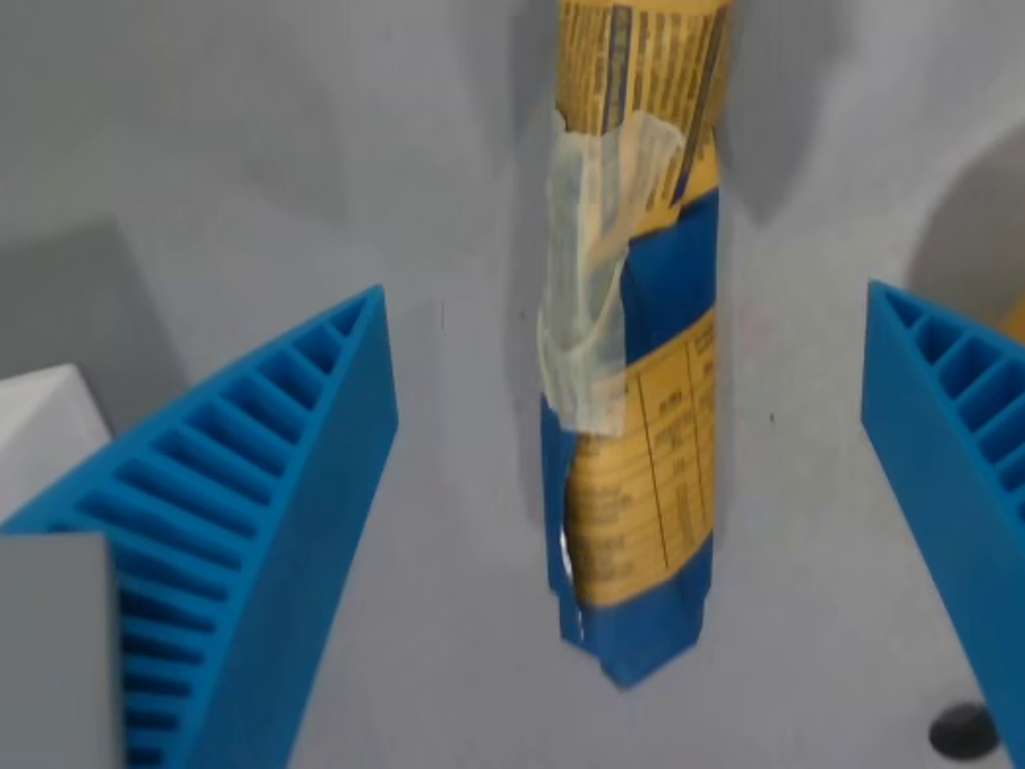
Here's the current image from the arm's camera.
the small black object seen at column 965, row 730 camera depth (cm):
28.5
